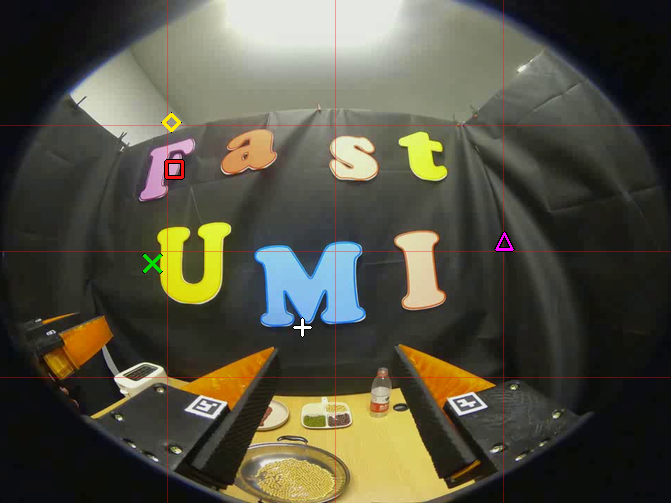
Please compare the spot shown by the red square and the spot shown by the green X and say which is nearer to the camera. The spot shown by the green X.
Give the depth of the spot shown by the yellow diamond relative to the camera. Approx. 58.3 in.
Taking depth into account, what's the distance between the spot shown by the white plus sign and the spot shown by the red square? Approx. 37.3 in.
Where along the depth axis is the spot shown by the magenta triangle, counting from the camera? Approx. 25.9 in.
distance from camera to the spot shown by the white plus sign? Approx. 26.6 in.
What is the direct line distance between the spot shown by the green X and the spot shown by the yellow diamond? Approx. 81.4 in.
